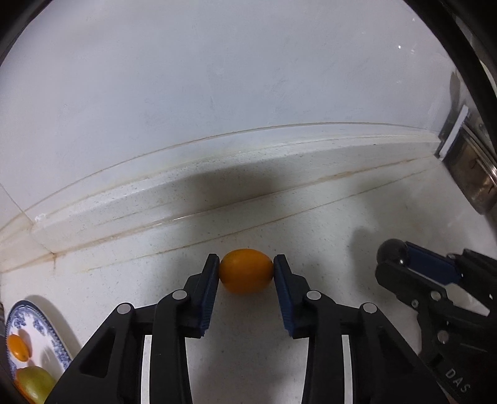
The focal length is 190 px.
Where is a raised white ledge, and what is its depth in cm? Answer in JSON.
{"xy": [217, 186], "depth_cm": 14.9}
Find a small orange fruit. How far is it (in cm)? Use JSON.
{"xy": [246, 273], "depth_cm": 10.7}
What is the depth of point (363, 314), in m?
0.061
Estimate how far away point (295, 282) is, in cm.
9.1
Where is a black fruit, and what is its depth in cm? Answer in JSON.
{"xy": [392, 252], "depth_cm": 9.6}
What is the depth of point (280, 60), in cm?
9.5
